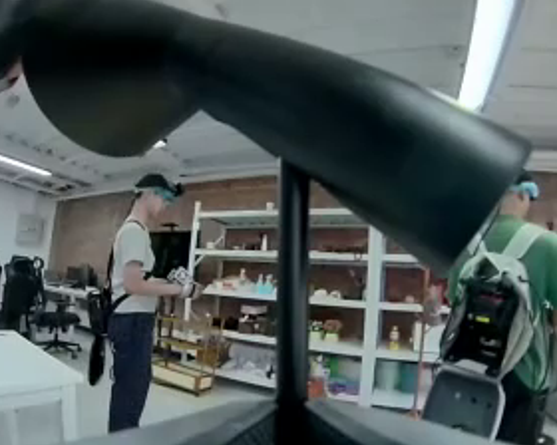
> Pick the nearer of point (371, 314) and point (237, 334).
Point (371, 314).
> Pick the nearer of point (398, 380) and point (199, 136).
Point (398, 380).
> Pick the nearer of point (512, 102) and point (532, 70).
Point (532, 70).
> Judge whether point (299, 30) lies more than 460cm away from the camera.
No.
> Could you work out the distance between point (532, 70) and point (512, 102)?
44cm.
